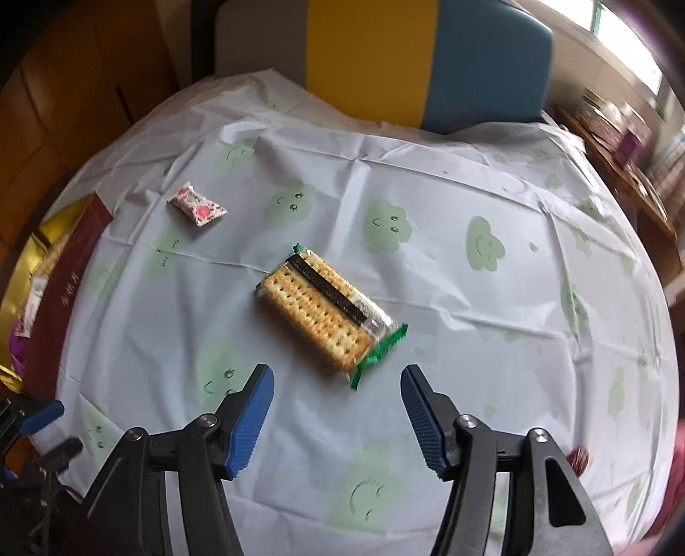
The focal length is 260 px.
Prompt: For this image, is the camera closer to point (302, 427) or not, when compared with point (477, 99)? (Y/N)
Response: Y.

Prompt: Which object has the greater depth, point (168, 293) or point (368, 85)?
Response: Point (368, 85).

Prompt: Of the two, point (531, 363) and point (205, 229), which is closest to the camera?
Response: Point (531, 363).

